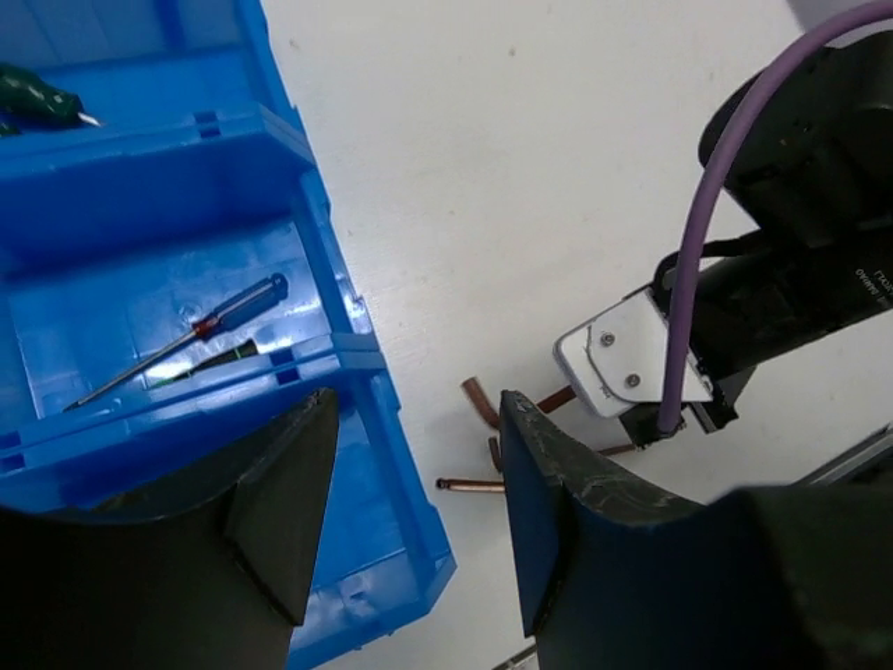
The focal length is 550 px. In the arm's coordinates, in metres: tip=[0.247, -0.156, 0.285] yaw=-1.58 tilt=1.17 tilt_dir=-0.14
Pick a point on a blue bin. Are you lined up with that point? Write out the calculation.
Blue bin: at (144, 217)
Spot straight below the gripper: (325, 458)
Error right in the picture ≈ -0.133 m
Error up in the picture ≈ 0.156 m
Picture right, in the arm's axes = (cos(yaw), sin(yaw)) = (cos(-1.58), sin(-1.58)) = (-0.009, -1.000)
Picture up, in the arm's axes = (-sin(yaw), cos(yaw)) = (1.000, -0.009)
Move = error right × picture right + error up × picture up = -0.133 × (-0.009, -1.000) + 0.156 × (1.000, -0.009) = (0.157, 0.132) m
Goal = tip + move = (0.247, -0.156) + (0.157, 0.132) = (0.404, -0.024) m
Length of the move = √(0.157² + 0.132²) = 0.205 m
Lined up (within 0.02 m)? 0.205 ≥ 0.02, so no
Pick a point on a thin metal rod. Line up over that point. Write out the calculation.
Thin metal rod: at (187, 338)
Spot straight below the gripper: (325, 458)
Error right in the picture ≈ -0.102 m
Error up in the picture ≈ 0.081 m
Picture right, in the arm's axes = (cos(yaw), sin(yaw)) = (cos(-1.58), sin(-1.58)) = (-0.009, -1.000)
Picture up, in the arm's axes = (-sin(yaw), cos(yaw)) = (1.000, -0.009)
Move = error right × picture right + error up × picture up = -0.102 × (-0.009, -1.000) + 0.081 × (1.000, -0.009) = (0.082, 0.101) m
Goal = tip + move = (0.247, -0.156) + (0.082, 0.101) = (0.329, -0.055) m
Length of the move = √(0.082² + 0.101²) = 0.130 m
Lined up already (within 0.02 m)? 0.130 ≥ 0.02, so no
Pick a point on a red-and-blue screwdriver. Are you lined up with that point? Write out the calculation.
Red-and-blue screwdriver: at (246, 306)
Spot straight below the gripper: (325, 458)
Error right in the picture ≈ -0.064 m
Error up in the picture ≈ 0.106 m
Picture right, in the arm's axes = (cos(yaw), sin(yaw)) = (cos(-1.58), sin(-1.58)) = (-0.009, -1.000)
Picture up, in the arm's axes = (-sin(yaw), cos(yaw)) = (1.000, -0.009)
Move = error right × picture right + error up × picture up = -0.064 × (-0.009, -1.000) + 0.106 × (1.000, -0.009) = (0.107, 0.063) m
Goal = tip + move = (0.247, -0.156) + (0.107, 0.063) = (0.354, -0.093) m
Length of the move = √(0.107² + 0.063²) = 0.124 m
Lined up (within 0.02 m)? 0.124 ≥ 0.02, so no
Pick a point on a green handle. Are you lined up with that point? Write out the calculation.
Green handle: at (25, 97)
Spot straight below the gripper: (325, 458)
Error right in the picture ≈ -0.220 m
Error up in the picture ≈ 0.238 m
Picture right, in the arm's axes = (cos(yaw), sin(yaw)) = (cos(-1.58), sin(-1.58)) = (-0.009, -1.000)
Picture up, in the arm's axes = (-sin(yaw), cos(yaw)) = (1.000, -0.009)
Move = error right × picture right + error up × picture up = -0.220 × (-0.009, -1.000) + 0.238 × (1.000, -0.009) = (0.240, 0.218) m
Goal = tip + move = (0.247, -0.156) + (0.240, 0.218) = (0.487, 0.062) m
Length of the move = √(0.240² + 0.218²) = 0.324 m
Lined up (within 0.02 m)? 0.324 ≥ 0.02, so no
